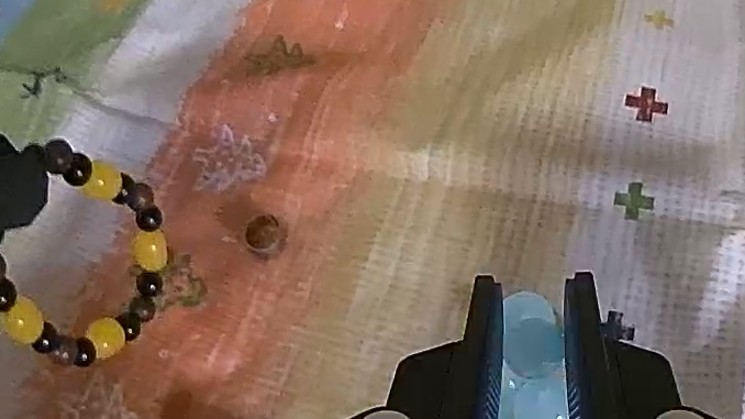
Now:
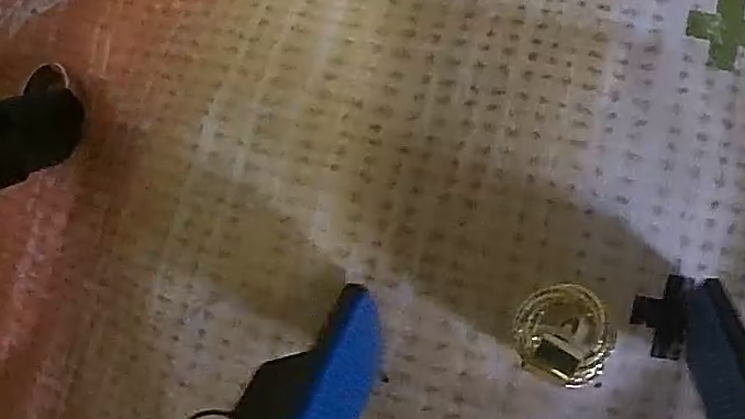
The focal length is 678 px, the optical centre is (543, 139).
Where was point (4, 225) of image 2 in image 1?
[230, 300]
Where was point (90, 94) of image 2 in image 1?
[288, 229]
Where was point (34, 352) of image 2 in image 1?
[254, 366]
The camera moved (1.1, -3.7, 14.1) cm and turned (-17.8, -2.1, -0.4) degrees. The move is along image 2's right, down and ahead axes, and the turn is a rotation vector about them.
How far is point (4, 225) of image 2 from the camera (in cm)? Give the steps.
Match in image 1: (230, 300)
Lens distortion: too large to triangulate
Depth ≈ 12.5 cm
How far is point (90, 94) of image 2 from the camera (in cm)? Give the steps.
Match in image 1: (288, 229)
Lens distortion: too large to triangulate
Depth ≈ 13.7 cm
